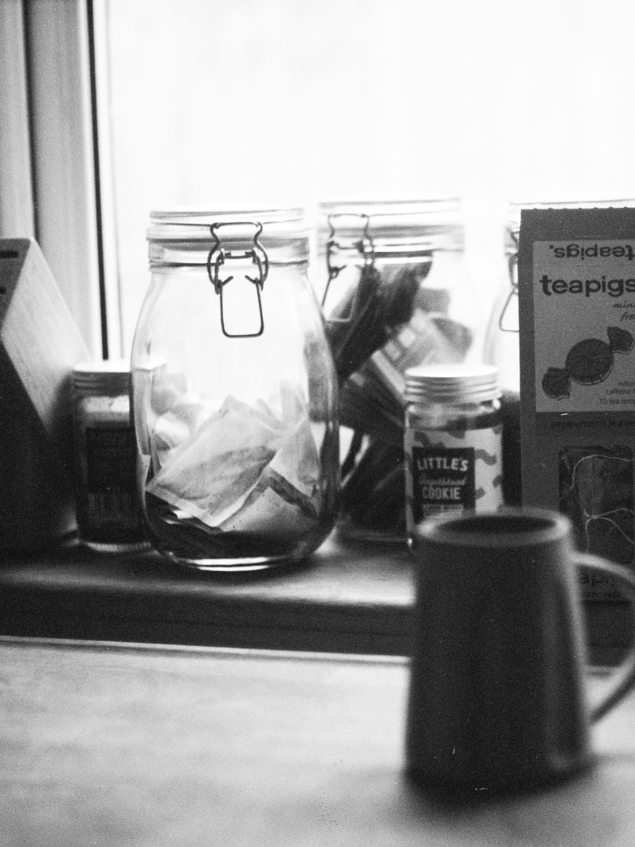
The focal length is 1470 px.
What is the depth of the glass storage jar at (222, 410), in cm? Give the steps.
Opposite edges: (231, 210), (238, 569)
Real size ≈ 27.6 cm
Apparent size = sqrt((238 - 231)^2 + (569 - 210)^2) = 359 px
Distance from the camera = focal length * real size / apparent size = 1470 * 27.6 / 359 = 113.0 cm
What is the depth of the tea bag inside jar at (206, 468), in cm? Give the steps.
Opposite edges: (257, 409), (183, 516)
Real size ≈ 9.7 cm
Apparent size = sqrt((257 - 183)^2 + (516 - 409)^2) = 130 px
Distance from the camera = focal length * real size / apparent size = 1470 * 9.7 / 130 = 109.7 cm
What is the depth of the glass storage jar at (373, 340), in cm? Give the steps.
Opposite edges: (375, 200), (401, 541)
Real size ≈ 27.7 cm
Apparent size = sqrt((401 - 375)^2 + (541 - 200)^2) = 342 px
Distance from the camera = focal length * real size / apparent size = 1470 * 27.7 / 342 = 119.1 cm
